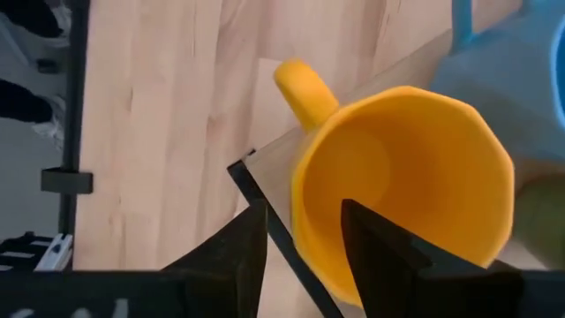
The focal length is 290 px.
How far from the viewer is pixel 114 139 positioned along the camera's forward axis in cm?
34.0

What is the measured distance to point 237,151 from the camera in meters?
0.348

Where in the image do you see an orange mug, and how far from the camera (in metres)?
(406, 185), 0.153 metres

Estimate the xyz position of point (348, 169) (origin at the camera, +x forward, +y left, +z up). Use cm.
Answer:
(16.6, -4.0, -0.5)

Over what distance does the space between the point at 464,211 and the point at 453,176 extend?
1.5 cm

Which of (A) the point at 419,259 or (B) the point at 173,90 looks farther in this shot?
(B) the point at 173,90

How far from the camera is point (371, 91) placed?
0.202 m

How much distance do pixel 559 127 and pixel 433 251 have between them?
0.100 metres

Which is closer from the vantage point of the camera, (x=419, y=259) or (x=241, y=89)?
(x=419, y=259)

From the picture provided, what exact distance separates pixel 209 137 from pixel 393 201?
9.56 inches

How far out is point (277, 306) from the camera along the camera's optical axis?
0.374 m

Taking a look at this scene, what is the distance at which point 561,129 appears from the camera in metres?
0.116

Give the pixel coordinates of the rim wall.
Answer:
[300, 203]

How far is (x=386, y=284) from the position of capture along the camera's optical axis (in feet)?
0.236

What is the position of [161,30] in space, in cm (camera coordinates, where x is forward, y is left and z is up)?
(32.9, 13.6, 15.0)

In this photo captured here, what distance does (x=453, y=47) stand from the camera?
17.3 centimetres

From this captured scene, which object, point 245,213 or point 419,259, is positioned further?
point 245,213

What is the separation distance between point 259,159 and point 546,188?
0.202 meters

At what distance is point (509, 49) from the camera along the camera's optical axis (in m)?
0.134
